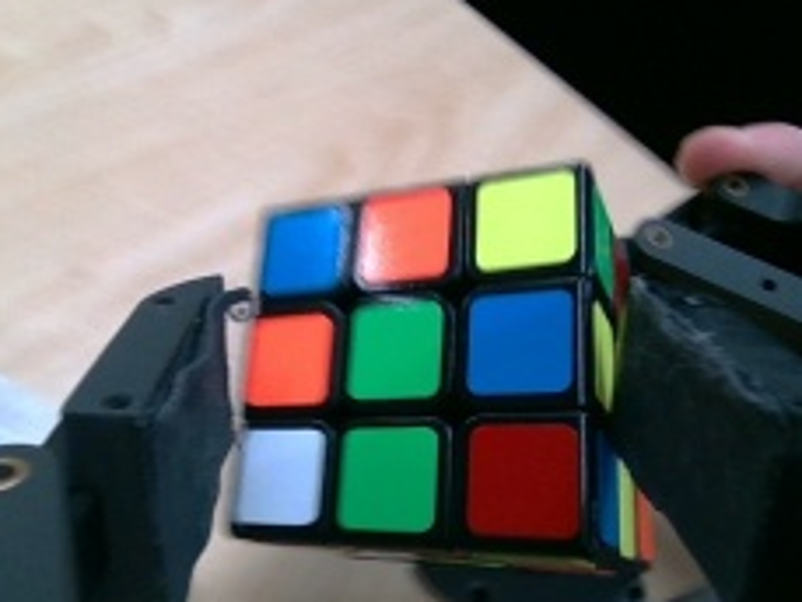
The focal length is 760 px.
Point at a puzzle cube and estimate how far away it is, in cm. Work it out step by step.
Pixel: (429, 365)
Endpoints: (441, 187), (441, 558)
Apparent size = 558 - 187 = 371 px
Real size ≈ 5.7 cm
Distance from the camera = focal length · real size / apparent size = 760 · 5.7 / 371 = 11.7 cm
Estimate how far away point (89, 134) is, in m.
0.27
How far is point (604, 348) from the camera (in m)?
0.10
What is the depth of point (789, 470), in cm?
6.6
